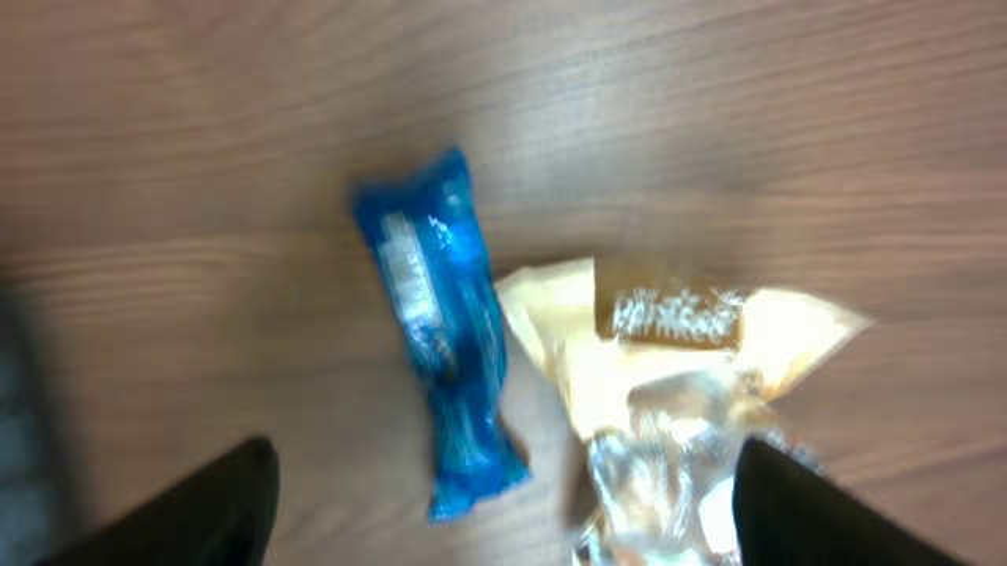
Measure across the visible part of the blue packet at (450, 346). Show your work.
True span ≈ 17.2 cm
Endpoints: (407, 178), (489, 498)
Apparent span = √((489 - 407)² + (498 - 178)²) = 330 px
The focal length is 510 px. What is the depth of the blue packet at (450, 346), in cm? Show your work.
Depth = focal length · true span / apparent span = 510 · 17.2 / 330 = 26.6 cm
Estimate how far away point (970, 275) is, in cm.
29.1
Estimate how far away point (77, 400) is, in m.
0.287
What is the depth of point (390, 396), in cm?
29.4
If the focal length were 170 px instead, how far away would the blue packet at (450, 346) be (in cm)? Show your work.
Depth = focal length · true span / apparent span = 170 · 17.2 / 330 = 8.9 cm
